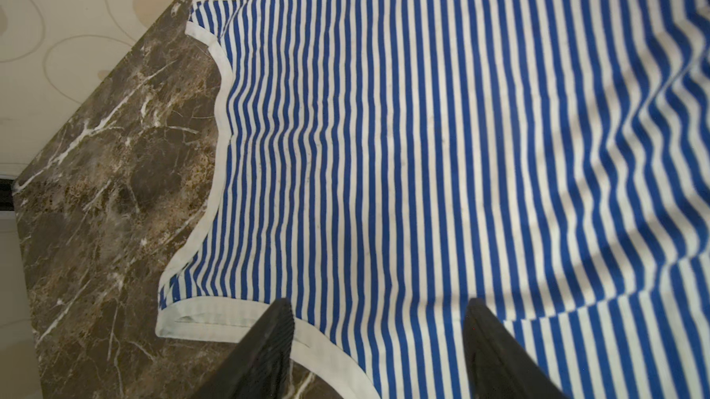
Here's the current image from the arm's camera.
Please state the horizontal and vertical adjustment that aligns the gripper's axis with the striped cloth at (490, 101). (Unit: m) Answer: 0.074 m right and 0.042 m up
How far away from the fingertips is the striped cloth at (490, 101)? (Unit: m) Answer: 0.138 m
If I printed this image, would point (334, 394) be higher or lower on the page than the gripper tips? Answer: lower
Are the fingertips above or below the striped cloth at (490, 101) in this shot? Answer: below
